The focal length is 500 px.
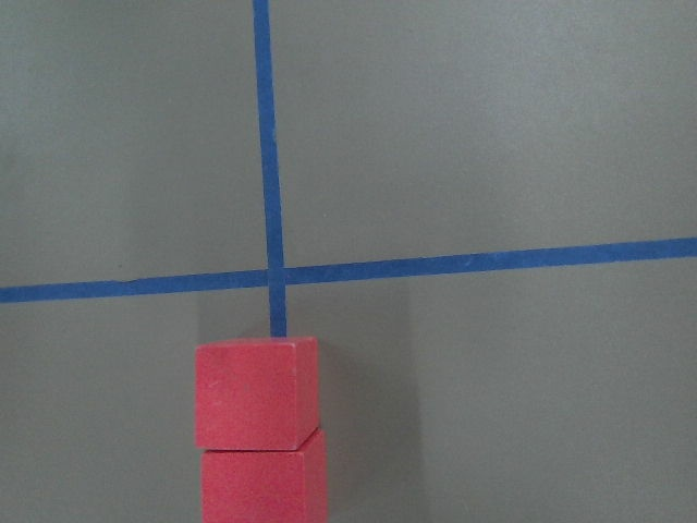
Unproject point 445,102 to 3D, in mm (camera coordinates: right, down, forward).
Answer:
(56, -90, 288)

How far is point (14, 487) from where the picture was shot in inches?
12.16

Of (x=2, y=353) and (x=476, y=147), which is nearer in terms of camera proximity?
(x=476, y=147)

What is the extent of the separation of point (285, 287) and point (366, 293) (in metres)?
0.047

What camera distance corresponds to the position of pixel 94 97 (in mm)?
324

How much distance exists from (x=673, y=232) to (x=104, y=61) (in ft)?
1.162

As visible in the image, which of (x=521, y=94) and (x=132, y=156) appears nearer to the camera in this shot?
(x=521, y=94)

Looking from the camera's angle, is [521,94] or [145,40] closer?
[521,94]

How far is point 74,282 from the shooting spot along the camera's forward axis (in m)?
0.315

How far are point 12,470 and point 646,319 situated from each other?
380 millimetres

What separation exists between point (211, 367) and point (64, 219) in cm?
15.8

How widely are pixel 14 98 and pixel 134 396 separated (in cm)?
21.4

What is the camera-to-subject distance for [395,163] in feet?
0.949

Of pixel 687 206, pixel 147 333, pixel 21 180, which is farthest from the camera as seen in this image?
pixel 21 180

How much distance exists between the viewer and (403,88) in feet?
0.959

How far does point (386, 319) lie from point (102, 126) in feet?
0.715

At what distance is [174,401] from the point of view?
0.976 feet

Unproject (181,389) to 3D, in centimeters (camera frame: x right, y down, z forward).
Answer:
(-9.9, 7.7, 29.7)

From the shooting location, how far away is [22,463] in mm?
309

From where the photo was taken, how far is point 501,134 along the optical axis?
0.281 metres

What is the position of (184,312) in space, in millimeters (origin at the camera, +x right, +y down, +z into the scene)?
(-98, 32, 301)

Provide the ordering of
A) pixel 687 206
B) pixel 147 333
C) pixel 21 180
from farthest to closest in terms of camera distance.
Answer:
pixel 21 180 > pixel 147 333 > pixel 687 206

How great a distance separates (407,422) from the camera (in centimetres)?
27.5
